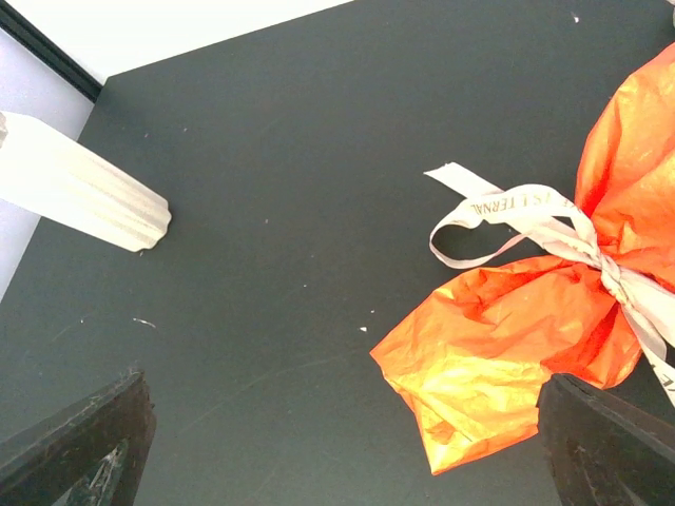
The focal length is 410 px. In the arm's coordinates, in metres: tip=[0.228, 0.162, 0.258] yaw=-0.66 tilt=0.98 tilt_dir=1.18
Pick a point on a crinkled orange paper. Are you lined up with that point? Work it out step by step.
Crinkled orange paper: at (469, 361)
Going straight down, the gripper lands at: (460, 441)
Offset right in the picture ≈ 0.014 m
Offset up in the picture ≈ 0.044 m
Picture right, in the arm's axes = (cos(yaw), sin(yaw)) = (cos(-0.66), sin(-0.66)) = (0.790, -0.613)
Picture up, in the arm's axes = (-sin(yaw), cos(yaw)) = (0.613, 0.790)
Move = offset right × picture right + offset up × picture up = 0.014 × (0.790, -0.613) + 0.044 × (0.613, 0.790) = (0.038, 0.026) m
Target = tip + move = (0.228, 0.162) + (0.038, 0.026) = (0.266, 0.188) m
Length of the move = √(0.038² + 0.026²) = 0.046 m
Lined up (within 0.02 m)? 0.046 ≥ 0.02, so no
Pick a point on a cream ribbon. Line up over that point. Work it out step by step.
Cream ribbon: at (528, 208)
Going straight down, the gripper lands at: (460, 441)
Offset right in the picture ≈ 0.066 m
Offset up in the picture ≈ 0.141 m
Picture right, in the arm's axes = (cos(yaw), sin(yaw)) = (cos(-0.66), sin(-0.66)) = (0.790, -0.613)
Picture up, in the arm's axes = (-sin(yaw), cos(yaw)) = (0.613, 0.790)
Move = offset right × picture right + offset up × picture up = 0.066 × (0.790, -0.613) + 0.141 × (0.613, 0.790) = (0.139, 0.071) m
Target = tip + move = (0.228, 0.162) + (0.139, 0.071) = (0.367, 0.233) m
Length of the move = √(0.139² + 0.071²) = 0.156 m
Lined up to begin with (within 0.02 m)? 0.156 ≥ 0.02, so no
